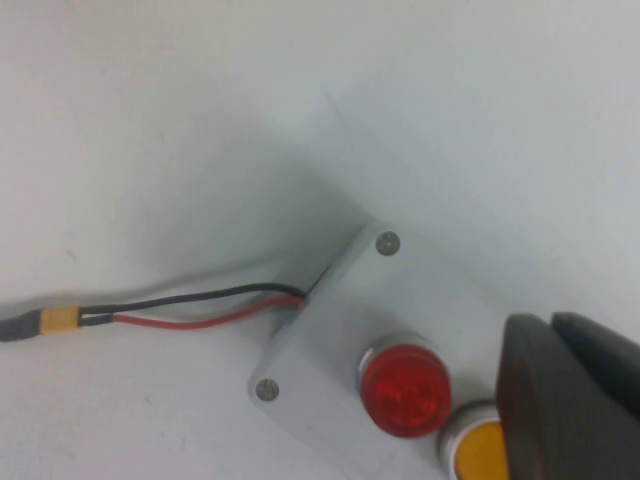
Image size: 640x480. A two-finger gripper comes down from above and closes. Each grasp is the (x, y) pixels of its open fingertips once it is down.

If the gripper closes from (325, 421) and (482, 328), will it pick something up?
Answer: Yes

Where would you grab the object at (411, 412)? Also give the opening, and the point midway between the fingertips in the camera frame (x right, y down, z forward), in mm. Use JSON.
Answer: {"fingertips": [[325, 392], [483, 363]], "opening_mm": 49, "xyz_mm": [28, 40, 186]}

